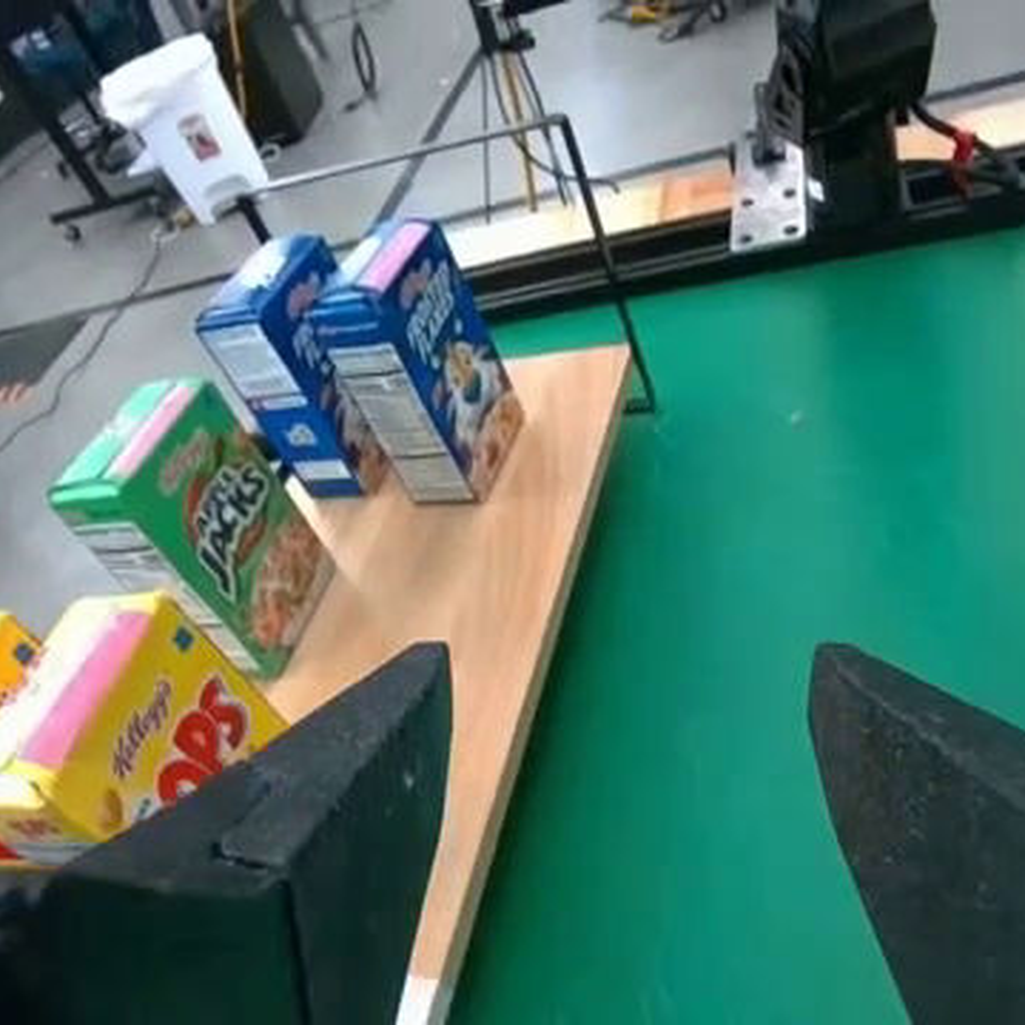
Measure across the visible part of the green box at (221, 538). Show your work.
True span ≈ 12.5 cm
Edge pixels: (108, 425), (305, 622)
Span in pixels = sqrt((305 - 108)^2 + (622 - 425)^2) = 279 px
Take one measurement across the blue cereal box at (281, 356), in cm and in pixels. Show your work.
True span ≈ 12.9 cm
Edge pixels: (255, 256), (317, 495)
Span in pixels = sqrt((317 - 255)^2 + (495 - 256)^2) = 247 px
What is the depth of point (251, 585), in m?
0.41
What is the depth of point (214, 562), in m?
0.39
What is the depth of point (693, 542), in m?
0.46
